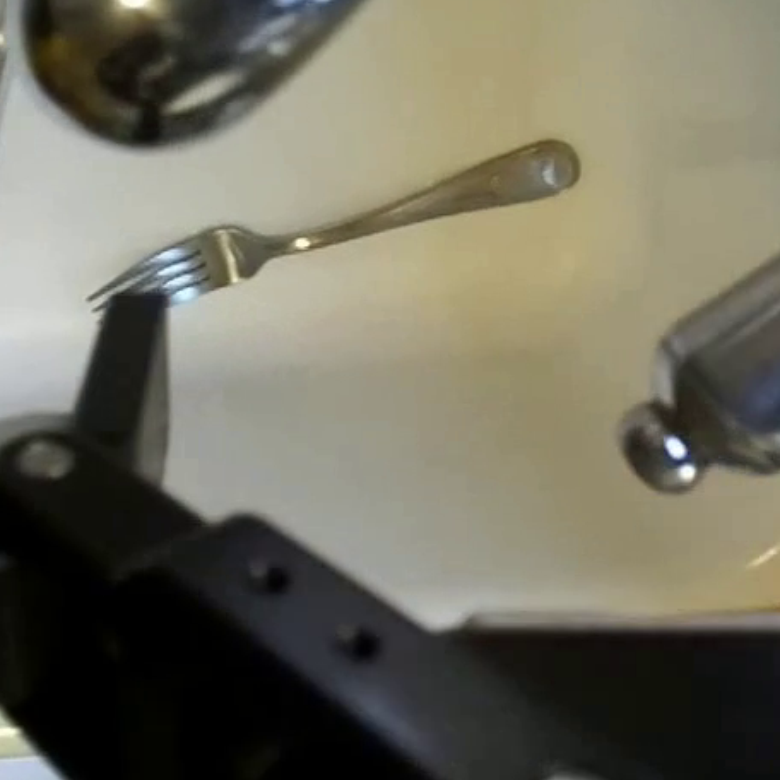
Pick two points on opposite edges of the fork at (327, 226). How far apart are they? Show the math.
True span ≈ 21.3 cm
Edges: (89, 296), (575, 155)
Span in the image = √((575 - 89)² + (296 - 155)²) = 506 px
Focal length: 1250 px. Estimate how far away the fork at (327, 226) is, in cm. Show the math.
Depth = focal length × true span / span in the image = 1250 × 21.3 / 506 = 52.6 cm
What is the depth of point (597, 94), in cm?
51.0
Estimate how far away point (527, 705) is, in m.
0.076
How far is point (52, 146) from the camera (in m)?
0.530
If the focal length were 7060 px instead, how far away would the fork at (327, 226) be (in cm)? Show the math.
Depth = focal length × true span / span in the image = 7060 × 21.3 / 506 = 297.2 cm
